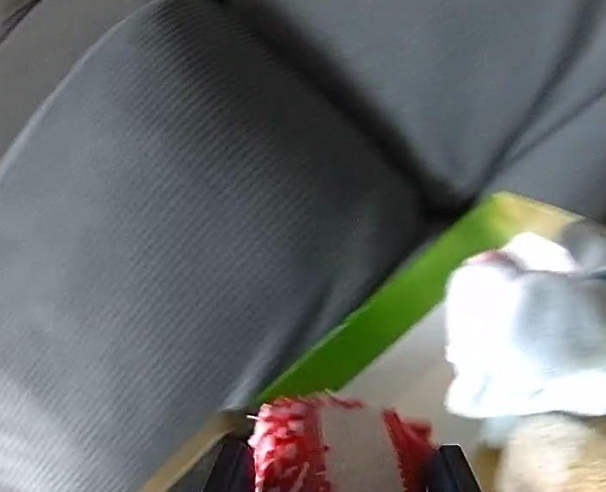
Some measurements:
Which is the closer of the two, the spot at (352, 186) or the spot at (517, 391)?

spot at (517, 391)

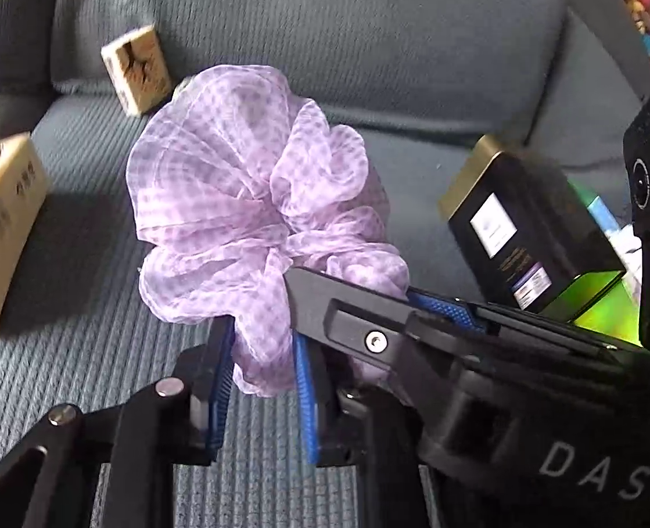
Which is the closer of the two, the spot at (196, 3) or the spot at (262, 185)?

spot at (262, 185)

